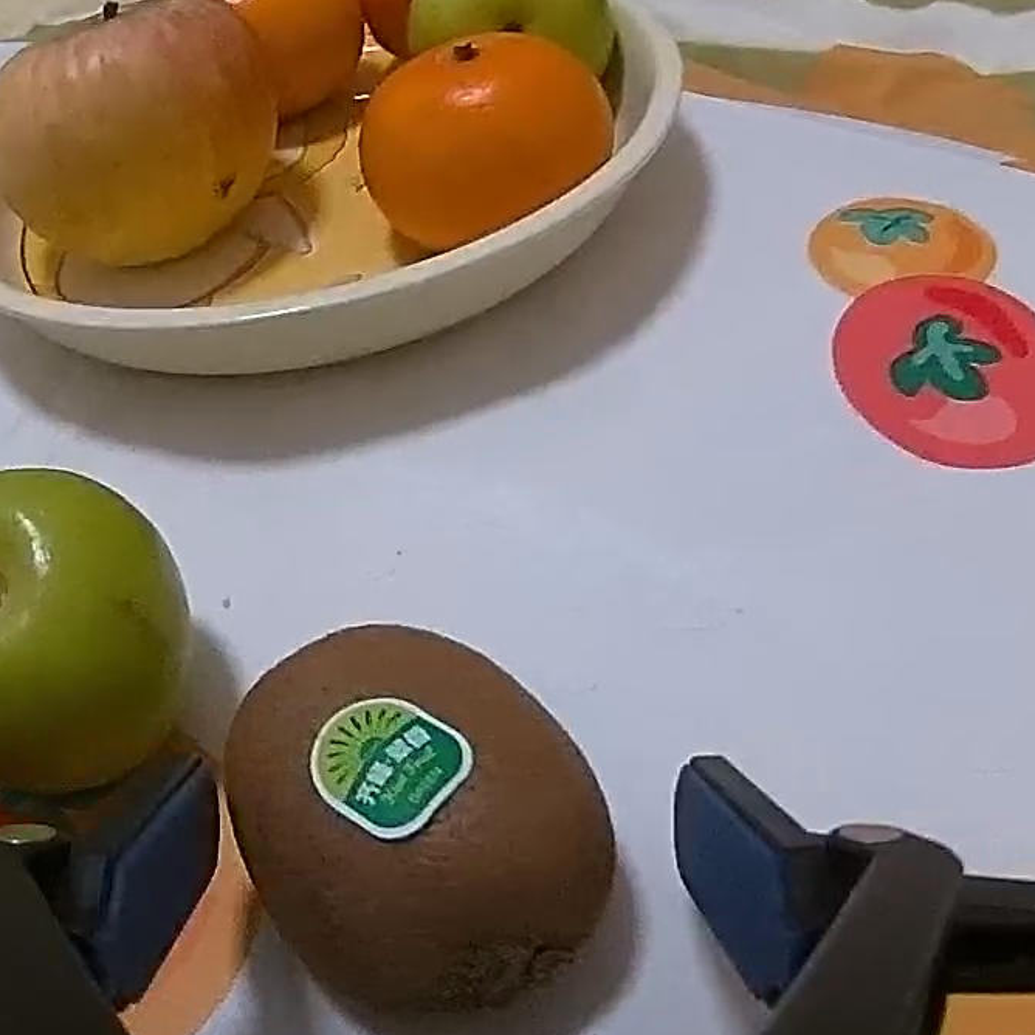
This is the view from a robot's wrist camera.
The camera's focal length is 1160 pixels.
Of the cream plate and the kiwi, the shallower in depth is the kiwi.
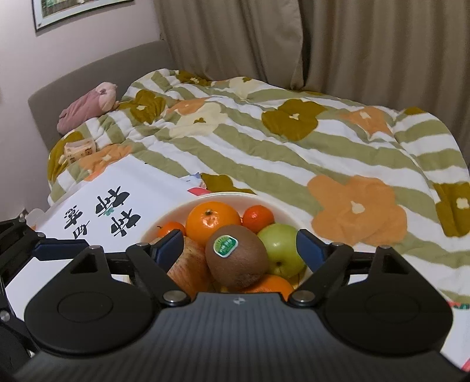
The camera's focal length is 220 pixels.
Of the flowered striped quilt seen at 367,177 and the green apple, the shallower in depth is the green apple.
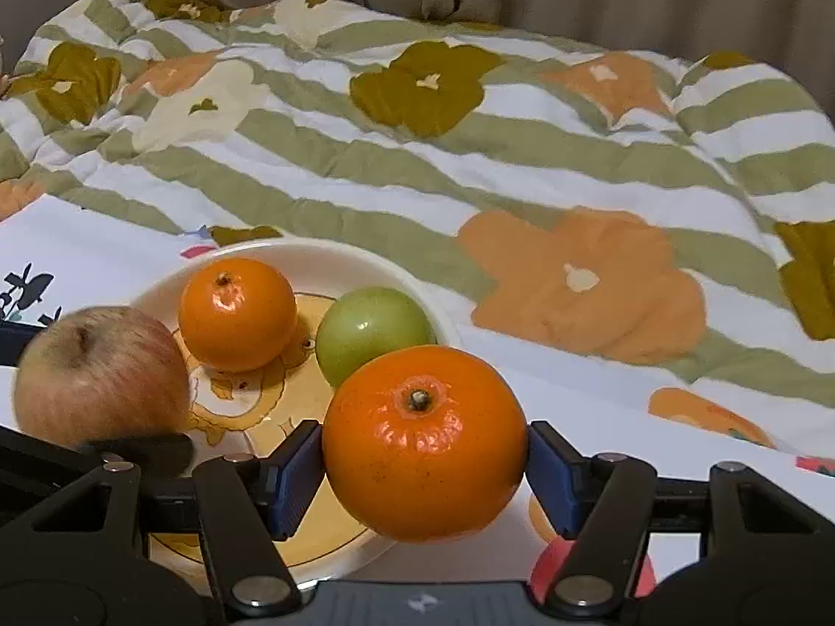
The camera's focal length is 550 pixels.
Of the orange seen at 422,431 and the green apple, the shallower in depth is the orange.
